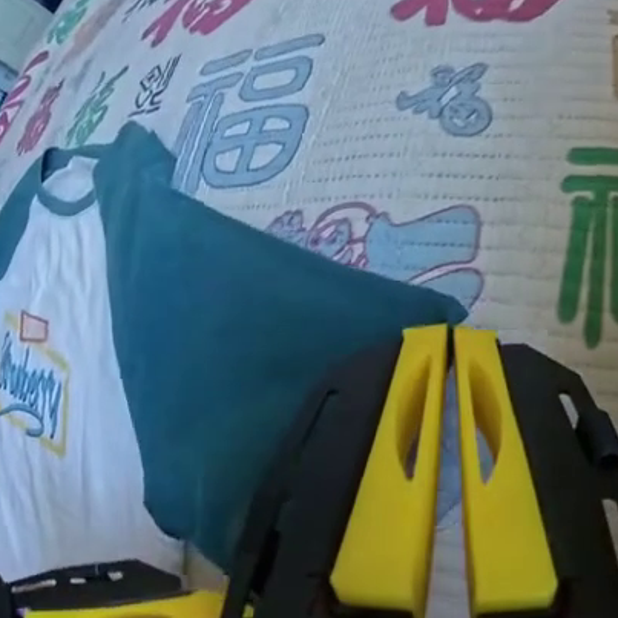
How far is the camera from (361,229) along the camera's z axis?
0.872 ft

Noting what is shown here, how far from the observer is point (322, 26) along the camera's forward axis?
0.342 meters

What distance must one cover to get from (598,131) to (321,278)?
19.2 centimetres

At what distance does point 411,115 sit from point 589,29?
0.472 ft

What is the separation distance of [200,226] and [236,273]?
0.200 feet

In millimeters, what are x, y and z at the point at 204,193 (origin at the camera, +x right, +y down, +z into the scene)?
(-87, -91, 348)

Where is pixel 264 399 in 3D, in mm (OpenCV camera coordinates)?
(-28, 53, 260)

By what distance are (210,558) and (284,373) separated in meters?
0.144

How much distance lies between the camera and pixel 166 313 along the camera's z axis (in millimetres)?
327

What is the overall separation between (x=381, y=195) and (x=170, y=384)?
195 mm

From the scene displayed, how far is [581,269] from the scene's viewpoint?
0.195 metres

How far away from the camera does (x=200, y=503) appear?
10.79 inches

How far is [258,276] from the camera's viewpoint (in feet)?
0.948

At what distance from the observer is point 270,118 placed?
33.5cm

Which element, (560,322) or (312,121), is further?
(312,121)

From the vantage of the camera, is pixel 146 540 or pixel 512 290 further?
pixel 146 540

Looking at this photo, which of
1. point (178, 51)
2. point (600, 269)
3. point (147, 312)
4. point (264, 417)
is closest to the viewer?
point (600, 269)

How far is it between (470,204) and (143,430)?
281mm

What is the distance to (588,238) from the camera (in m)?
0.197

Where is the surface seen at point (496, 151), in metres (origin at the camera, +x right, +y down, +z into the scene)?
(0.108, -0.098, 0.235)

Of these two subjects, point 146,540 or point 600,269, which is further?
point 146,540

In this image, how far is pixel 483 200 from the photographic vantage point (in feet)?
0.760

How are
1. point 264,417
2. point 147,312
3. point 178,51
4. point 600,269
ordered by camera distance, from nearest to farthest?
point 600,269
point 264,417
point 147,312
point 178,51
